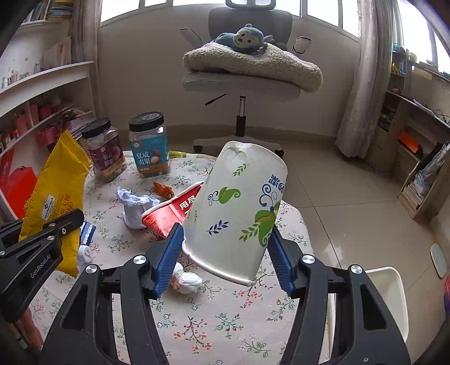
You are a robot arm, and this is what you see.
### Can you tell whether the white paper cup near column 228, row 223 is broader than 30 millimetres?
Yes.

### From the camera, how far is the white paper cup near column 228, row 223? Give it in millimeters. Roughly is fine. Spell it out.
Ninety-six millimetres.

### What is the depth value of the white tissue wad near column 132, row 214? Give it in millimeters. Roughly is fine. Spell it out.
Three hundred three millimetres.

